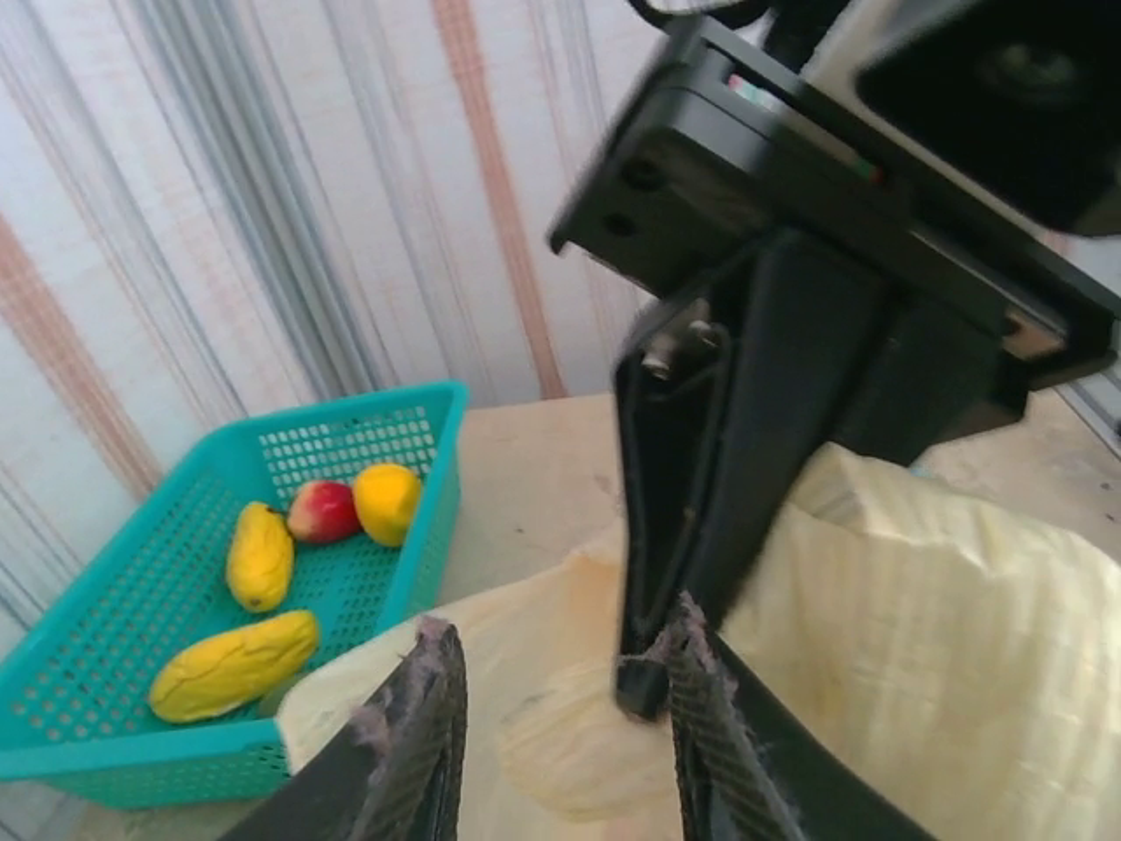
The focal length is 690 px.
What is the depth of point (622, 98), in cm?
65.2
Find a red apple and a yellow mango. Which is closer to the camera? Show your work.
Red apple: at (321, 515), depth ≈ 59.6 cm
Yellow mango: at (228, 670), depth ≈ 45.8 cm
Compare the depths: 45.8 < 59.6
Closer to the camera: yellow mango
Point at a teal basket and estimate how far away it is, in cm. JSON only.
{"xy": [79, 727], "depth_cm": 43.5}
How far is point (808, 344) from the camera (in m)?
0.104
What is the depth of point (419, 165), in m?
0.710
